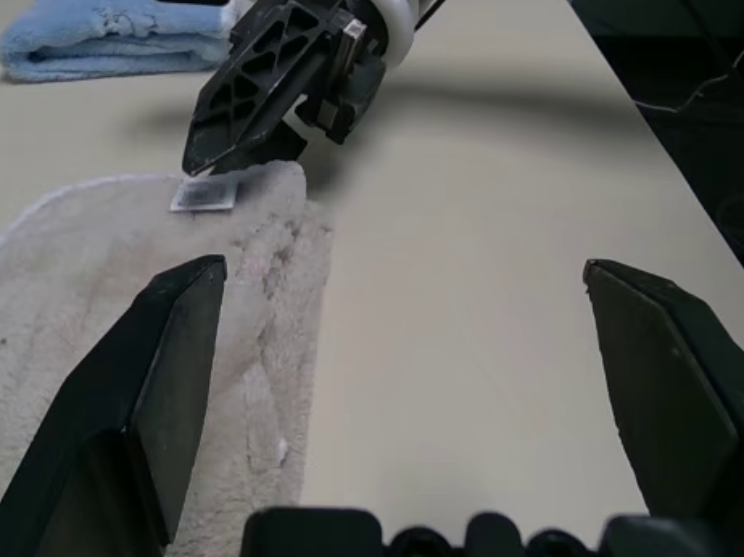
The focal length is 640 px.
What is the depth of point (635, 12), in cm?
190.9
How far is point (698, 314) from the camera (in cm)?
9.2
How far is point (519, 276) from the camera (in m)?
0.27
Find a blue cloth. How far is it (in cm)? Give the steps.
Pixel: (94, 23)
Edges: (9, 25), (236, 8)
Apparent size = √((236 - 9)² + (25 - 8)²) = 228 px
Real size ≈ 15.5 cm
Depth = focal length · real size / apparent size = 640 · 15.5 / 228 = 43.5 cm
